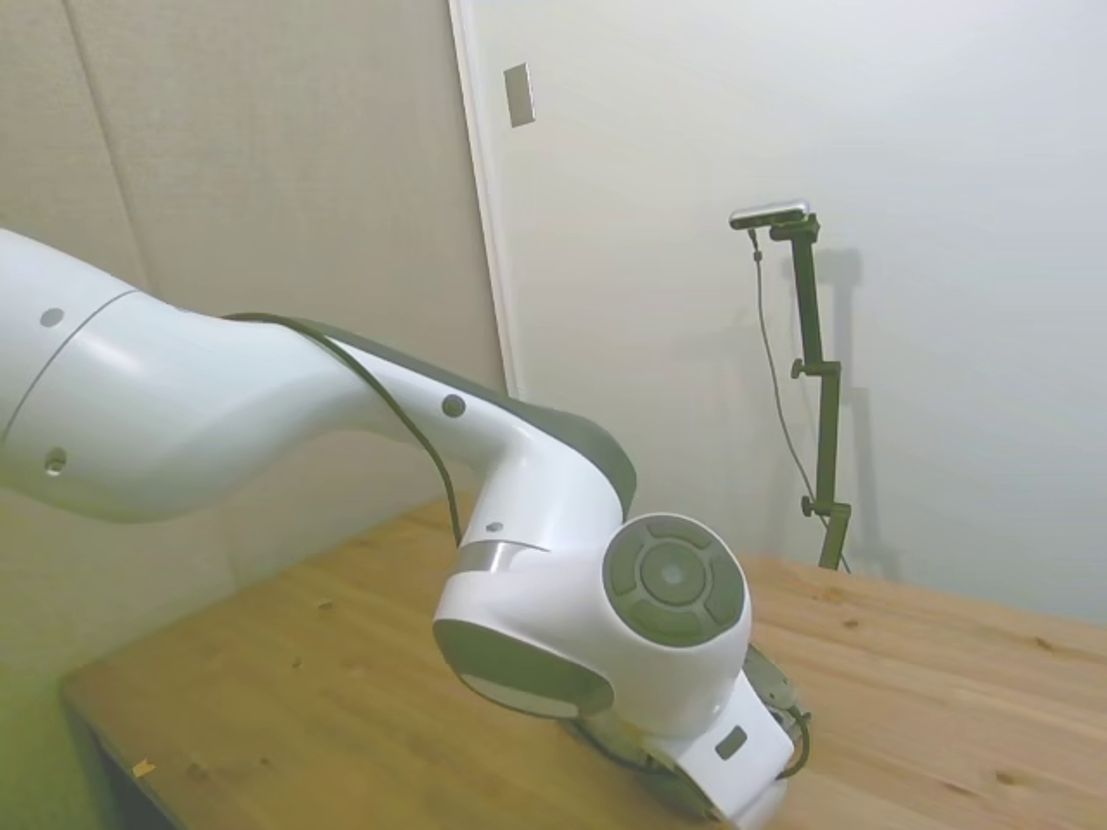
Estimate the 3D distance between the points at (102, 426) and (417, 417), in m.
0.162
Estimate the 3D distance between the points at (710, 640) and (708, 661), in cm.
1.3
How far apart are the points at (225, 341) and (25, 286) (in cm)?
8.0
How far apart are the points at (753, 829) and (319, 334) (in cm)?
40.9
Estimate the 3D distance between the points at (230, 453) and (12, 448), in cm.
8.7
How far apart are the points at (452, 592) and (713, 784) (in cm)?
19.7
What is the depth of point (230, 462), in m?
0.325
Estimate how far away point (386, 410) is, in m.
0.402
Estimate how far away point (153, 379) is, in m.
0.299
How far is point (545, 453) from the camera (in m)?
0.418
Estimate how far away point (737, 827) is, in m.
0.430
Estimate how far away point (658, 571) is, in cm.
33.0
